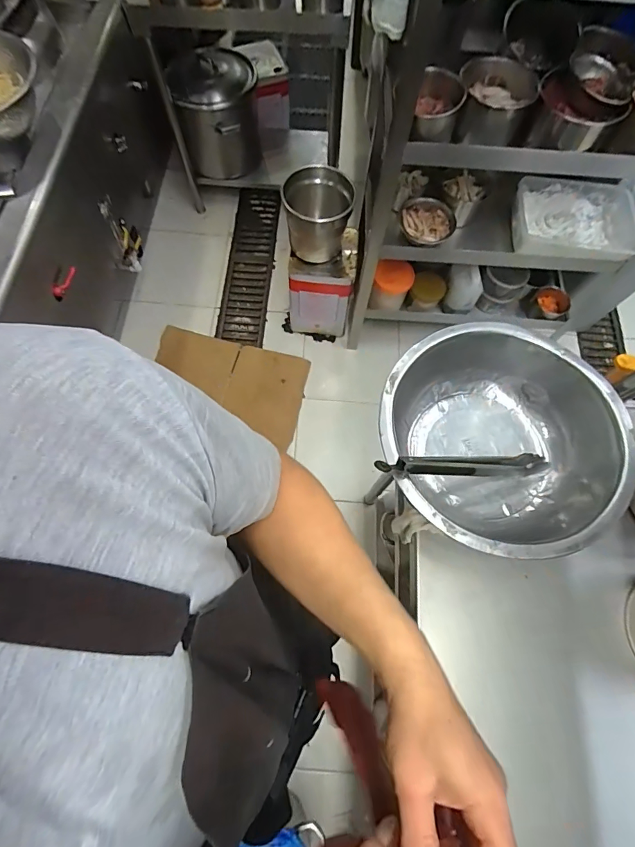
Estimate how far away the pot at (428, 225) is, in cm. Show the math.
Edge pixels: (399, 222), (456, 222)
Physical size ≈ 17.1 cm
Size in pixels = 456 - 399 = 57 px
Focal length ≈ 410 px
Distance from the camera = focal length · physical size / size in pixels = 410 · 17.1 / 57 = 123.0 cm
